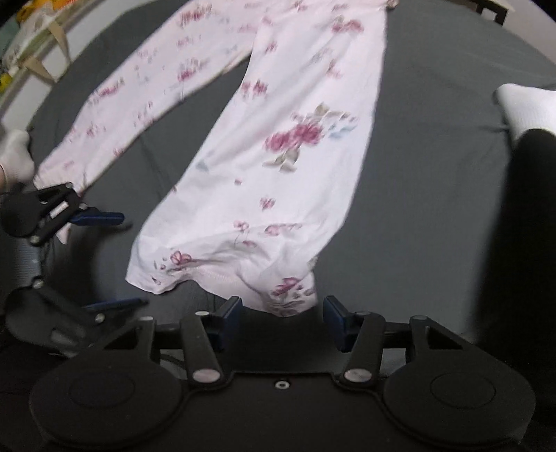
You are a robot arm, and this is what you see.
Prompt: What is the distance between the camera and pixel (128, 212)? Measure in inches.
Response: 11.4

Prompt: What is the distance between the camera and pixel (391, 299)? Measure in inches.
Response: 8.2

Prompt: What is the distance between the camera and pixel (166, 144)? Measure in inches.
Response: 12.1

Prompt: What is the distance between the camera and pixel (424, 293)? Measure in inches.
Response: 8.0

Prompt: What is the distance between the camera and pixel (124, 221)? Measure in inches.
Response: 11.2

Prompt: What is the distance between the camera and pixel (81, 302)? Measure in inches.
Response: 10.6

